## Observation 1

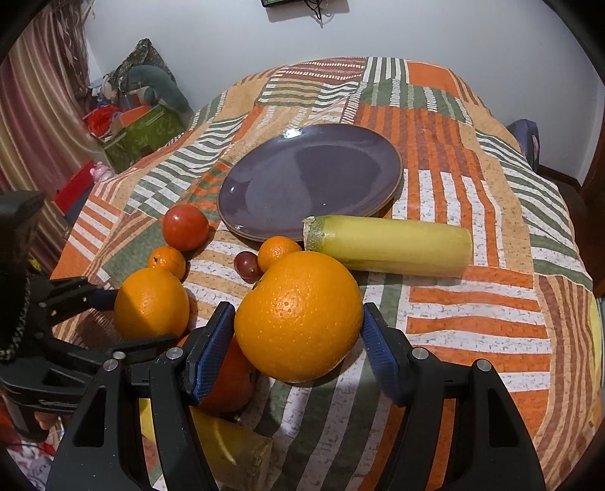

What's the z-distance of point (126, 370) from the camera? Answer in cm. 6.1
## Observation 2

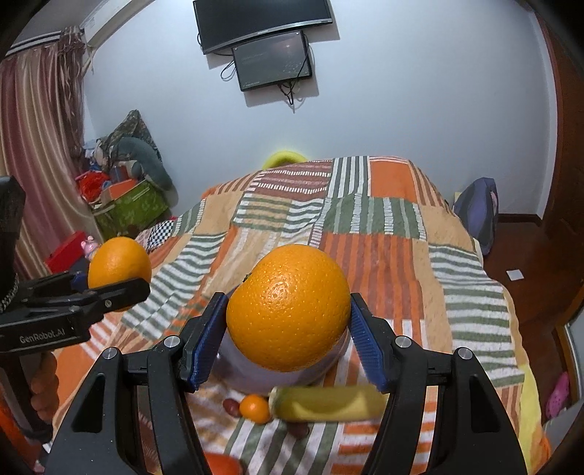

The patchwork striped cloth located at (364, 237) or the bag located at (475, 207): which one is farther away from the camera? bag
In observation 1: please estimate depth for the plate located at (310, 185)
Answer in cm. 23.1
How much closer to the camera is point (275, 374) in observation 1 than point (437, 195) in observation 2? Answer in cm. 36.5
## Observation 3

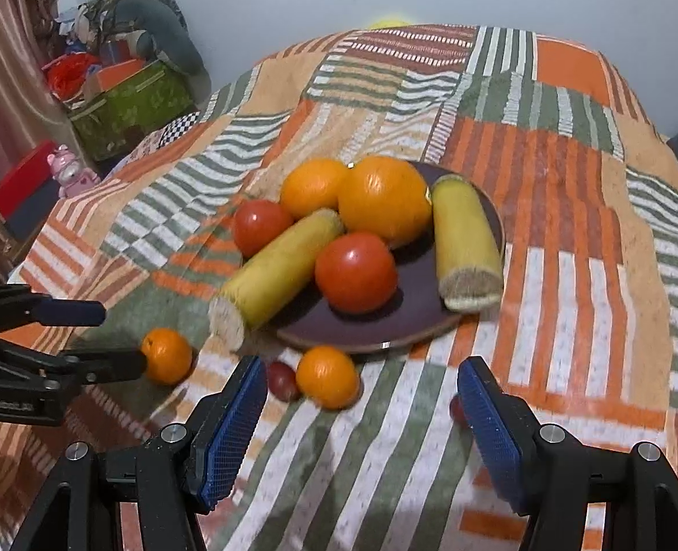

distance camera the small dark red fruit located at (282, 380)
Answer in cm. 19.2
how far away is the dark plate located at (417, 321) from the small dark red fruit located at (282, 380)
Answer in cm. 8.5
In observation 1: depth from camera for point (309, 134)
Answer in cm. 27.6
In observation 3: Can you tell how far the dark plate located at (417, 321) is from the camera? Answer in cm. 20.3
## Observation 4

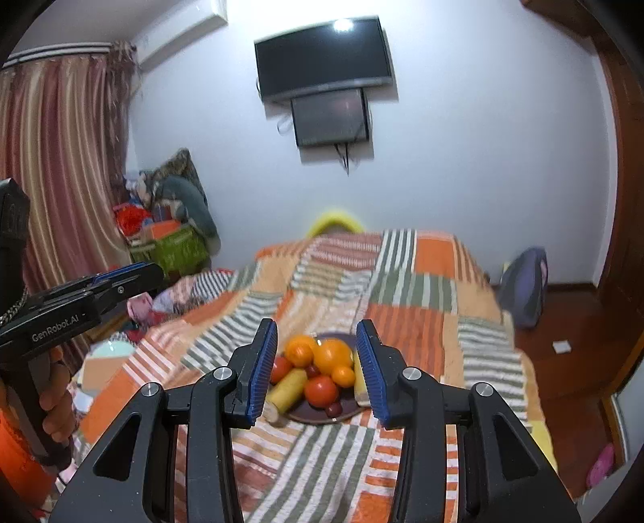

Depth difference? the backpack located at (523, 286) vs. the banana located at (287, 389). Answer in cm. 67.2
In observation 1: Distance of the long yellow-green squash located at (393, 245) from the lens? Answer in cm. 12.7
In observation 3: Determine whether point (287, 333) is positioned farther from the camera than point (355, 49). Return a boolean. false
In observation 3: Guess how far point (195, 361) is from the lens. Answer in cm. 22.6
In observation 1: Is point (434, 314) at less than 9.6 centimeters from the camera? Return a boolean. false
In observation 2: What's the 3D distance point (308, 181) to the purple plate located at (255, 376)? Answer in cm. 46.8
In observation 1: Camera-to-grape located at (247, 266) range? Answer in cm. 16.8
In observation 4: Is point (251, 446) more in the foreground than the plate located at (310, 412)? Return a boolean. true
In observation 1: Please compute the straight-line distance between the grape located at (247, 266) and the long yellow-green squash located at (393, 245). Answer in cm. 10.1
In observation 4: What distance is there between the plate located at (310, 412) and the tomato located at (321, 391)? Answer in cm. 4.3
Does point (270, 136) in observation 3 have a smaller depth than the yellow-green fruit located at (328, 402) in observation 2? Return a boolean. false
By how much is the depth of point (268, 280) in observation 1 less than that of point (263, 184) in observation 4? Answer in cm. 137.5
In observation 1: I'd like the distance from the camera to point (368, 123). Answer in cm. 30.2
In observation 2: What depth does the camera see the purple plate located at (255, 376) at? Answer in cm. 22.8
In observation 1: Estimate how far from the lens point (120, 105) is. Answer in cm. 99.6
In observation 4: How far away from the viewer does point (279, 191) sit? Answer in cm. 146.9
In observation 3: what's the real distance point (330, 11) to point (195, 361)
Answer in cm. 132.0
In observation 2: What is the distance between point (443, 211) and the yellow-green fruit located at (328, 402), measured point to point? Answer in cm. 45.5
